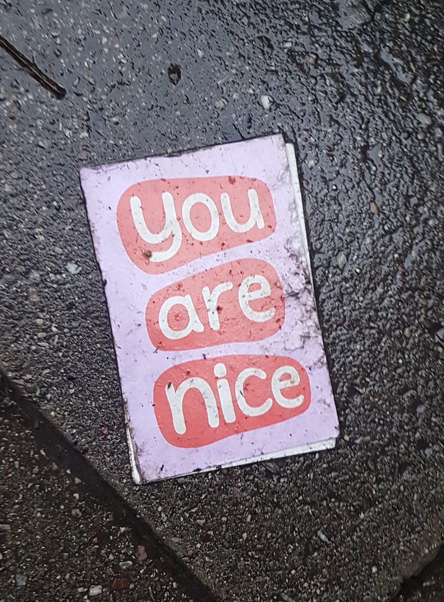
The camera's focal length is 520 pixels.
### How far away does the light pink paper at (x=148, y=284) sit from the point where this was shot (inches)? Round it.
7 in or so.

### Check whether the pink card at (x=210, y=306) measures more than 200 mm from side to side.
no

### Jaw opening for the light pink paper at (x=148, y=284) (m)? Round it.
Looks like 0.07 m.

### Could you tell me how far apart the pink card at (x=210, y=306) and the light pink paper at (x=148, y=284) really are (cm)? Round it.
I get 2 cm.

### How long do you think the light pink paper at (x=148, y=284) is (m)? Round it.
I make the light pink paper at (x=148, y=284) about 0.11 m.

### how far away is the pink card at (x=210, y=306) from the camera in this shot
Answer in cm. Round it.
Approximately 18 cm.

